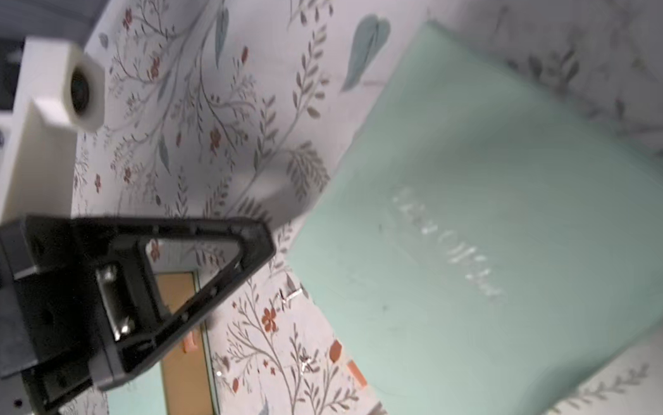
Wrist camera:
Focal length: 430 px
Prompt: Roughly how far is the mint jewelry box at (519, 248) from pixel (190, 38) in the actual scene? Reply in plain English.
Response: The segment joining the mint jewelry box at (519, 248) and pixel (190, 38) has a length of 26.1 cm.

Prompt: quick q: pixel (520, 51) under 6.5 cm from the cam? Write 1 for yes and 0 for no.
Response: 0

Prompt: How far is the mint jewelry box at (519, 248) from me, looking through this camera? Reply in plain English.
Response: The mint jewelry box at (519, 248) is at a depth of 10.6 cm.

